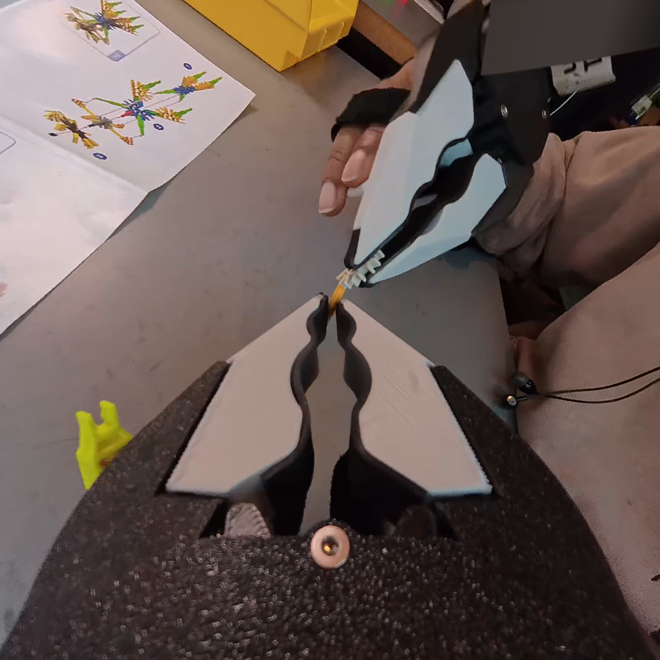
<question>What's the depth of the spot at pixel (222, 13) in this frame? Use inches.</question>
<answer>14.4 in.</answer>
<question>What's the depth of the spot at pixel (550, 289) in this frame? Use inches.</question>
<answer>17.7 in.</answer>
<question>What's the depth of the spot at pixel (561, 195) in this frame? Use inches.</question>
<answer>13.6 in.</answer>
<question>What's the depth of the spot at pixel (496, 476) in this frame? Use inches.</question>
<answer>2.6 in.</answer>
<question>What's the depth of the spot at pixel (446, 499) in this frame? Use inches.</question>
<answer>2.4 in.</answer>
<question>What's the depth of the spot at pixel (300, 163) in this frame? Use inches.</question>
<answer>12.4 in.</answer>
